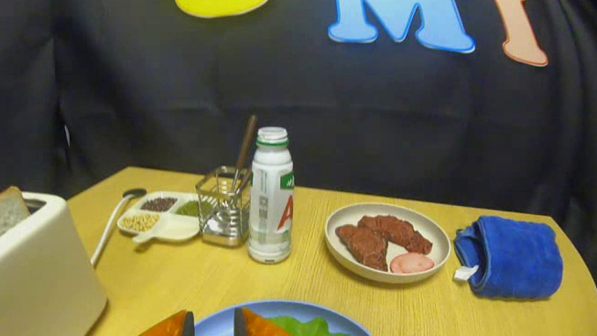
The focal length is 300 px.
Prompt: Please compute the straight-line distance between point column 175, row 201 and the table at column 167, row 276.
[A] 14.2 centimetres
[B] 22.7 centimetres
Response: B

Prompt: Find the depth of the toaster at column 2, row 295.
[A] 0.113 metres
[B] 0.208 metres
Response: A

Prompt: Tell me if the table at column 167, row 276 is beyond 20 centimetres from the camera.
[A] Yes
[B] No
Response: A

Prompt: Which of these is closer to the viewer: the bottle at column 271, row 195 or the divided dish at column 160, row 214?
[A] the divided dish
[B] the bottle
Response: B

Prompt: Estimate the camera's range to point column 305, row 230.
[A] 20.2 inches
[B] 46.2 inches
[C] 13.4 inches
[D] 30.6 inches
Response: A

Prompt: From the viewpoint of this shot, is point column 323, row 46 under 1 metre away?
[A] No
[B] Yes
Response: B

